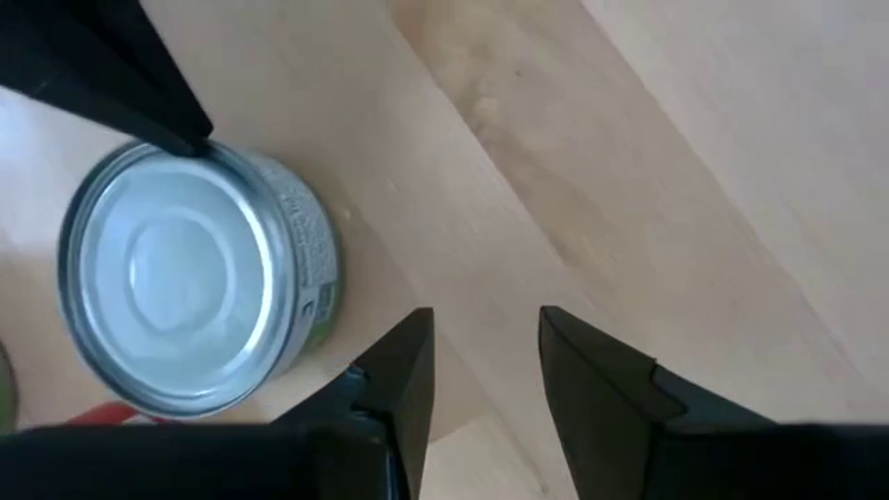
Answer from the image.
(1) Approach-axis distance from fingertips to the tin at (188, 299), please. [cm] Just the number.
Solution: 1.5
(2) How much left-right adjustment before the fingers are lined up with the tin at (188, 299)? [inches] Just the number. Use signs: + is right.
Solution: -3.1
